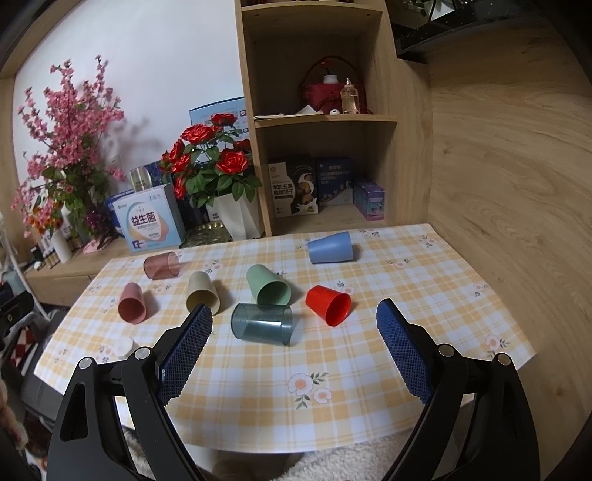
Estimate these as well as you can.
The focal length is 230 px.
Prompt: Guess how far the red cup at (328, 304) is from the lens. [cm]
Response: 37.1 cm from the camera.

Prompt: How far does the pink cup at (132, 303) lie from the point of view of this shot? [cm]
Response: 45.6 cm from the camera.

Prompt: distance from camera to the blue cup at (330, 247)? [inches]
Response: Around 21.3 in.

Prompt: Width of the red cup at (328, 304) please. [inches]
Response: Approximately 2.2 in.

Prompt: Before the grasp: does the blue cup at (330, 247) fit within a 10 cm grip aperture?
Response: Yes.

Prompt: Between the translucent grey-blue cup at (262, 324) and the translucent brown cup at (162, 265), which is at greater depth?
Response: That would be the translucent brown cup.

